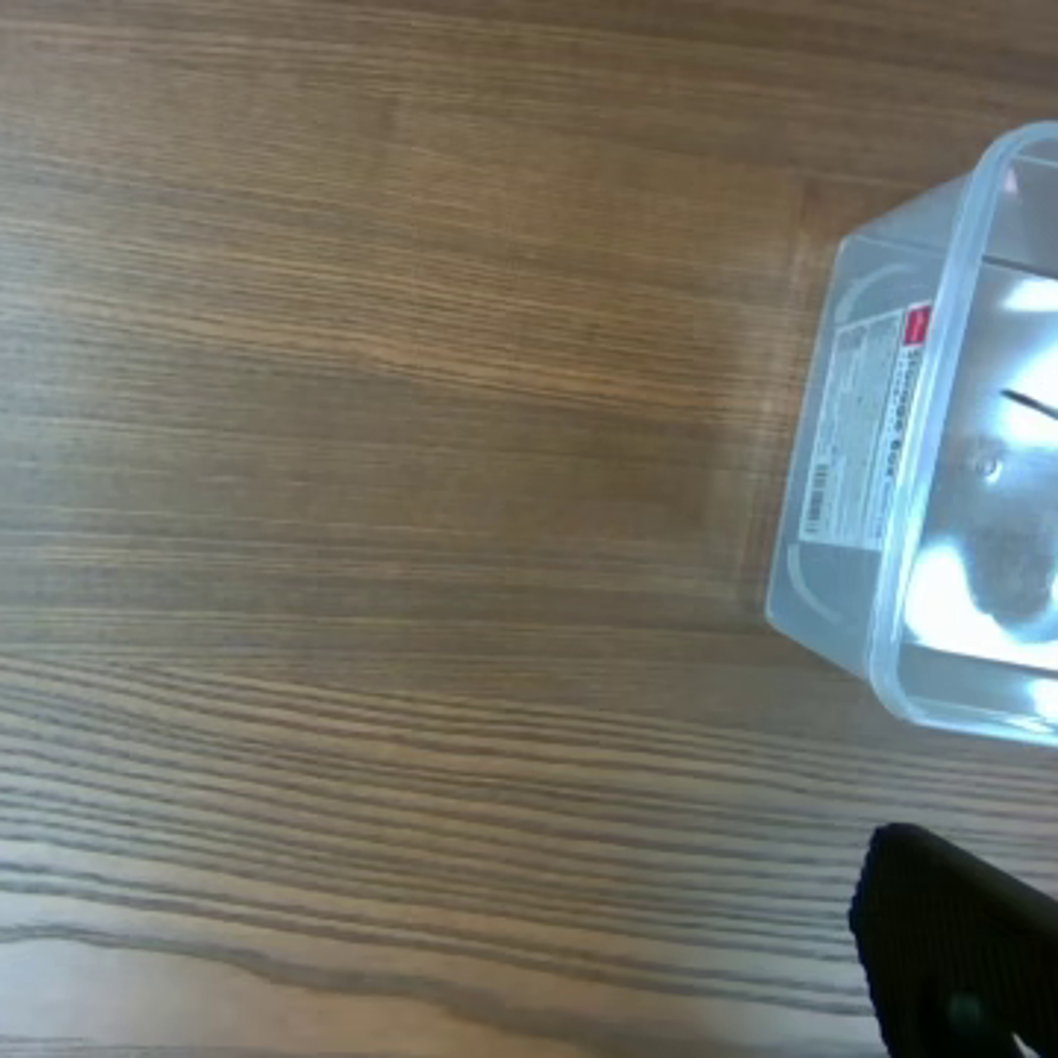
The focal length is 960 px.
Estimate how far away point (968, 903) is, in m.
0.077
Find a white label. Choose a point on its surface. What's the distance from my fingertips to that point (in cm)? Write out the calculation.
Where the fingertips would meet: pixel (403, 871), depth ≈ 9.5 cm
White label: pixel (877, 342), depth ≈ 33.1 cm
Ahead = object depth - fingertip depth = 33.1 - 9.5 = 23.6 cm
Right of the fingertips ≈ 16.3 cm
Down from the fingertips ≈ -10.0 cm
Distance = √(ahead² + right² + down²) = √(23.6² + 16.3² + (-10.0)²) = 30.4 cm
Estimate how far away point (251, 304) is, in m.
0.353
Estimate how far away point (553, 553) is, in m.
0.375
